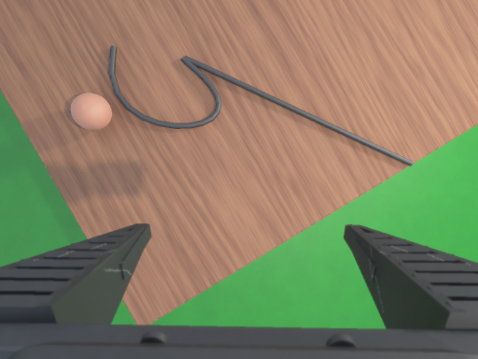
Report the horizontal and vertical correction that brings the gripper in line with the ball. Left 16.3 cm; up 2.6 cm
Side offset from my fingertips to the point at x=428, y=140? Right 23.1 cm
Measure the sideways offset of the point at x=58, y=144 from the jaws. Left 22.1 cm
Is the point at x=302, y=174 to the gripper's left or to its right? Right
